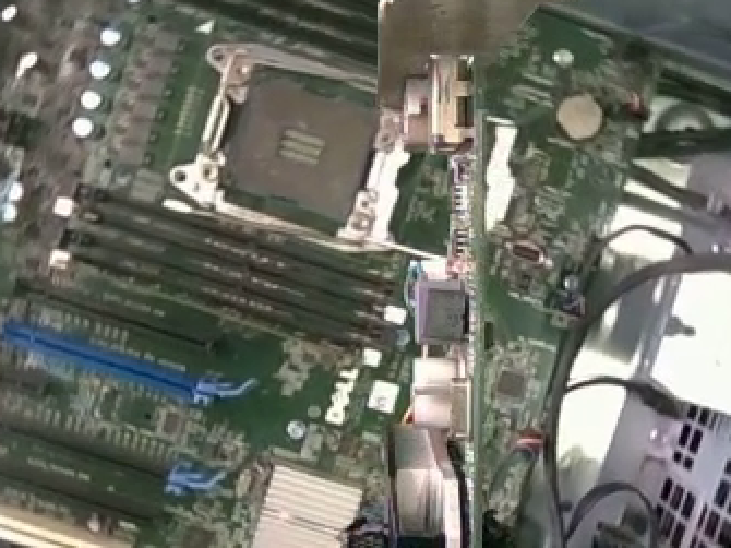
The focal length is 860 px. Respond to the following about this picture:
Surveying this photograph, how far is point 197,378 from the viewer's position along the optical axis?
37.6 centimetres

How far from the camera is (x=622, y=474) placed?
401 millimetres

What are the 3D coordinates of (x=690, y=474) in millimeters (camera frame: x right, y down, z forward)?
(142, 88, 367)

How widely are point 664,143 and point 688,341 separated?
0.408 ft

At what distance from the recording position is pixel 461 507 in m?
0.136

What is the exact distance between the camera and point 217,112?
38.0 cm

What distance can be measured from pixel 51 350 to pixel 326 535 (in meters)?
0.146

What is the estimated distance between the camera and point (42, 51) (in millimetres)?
383

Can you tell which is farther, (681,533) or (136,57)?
(136,57)

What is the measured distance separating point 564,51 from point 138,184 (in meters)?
0.197

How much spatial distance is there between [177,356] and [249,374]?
0.107 feet

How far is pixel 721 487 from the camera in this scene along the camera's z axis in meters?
0.337

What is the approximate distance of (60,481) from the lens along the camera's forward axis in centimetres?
38.5

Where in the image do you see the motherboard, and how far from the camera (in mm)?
(136, 315), 383 mm

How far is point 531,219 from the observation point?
38.3 centimetres

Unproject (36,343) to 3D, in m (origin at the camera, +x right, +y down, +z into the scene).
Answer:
(-0.144, 0.031, 0.379)

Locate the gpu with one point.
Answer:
[450,424]

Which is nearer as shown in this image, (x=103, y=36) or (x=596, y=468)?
(x=103, y=36)
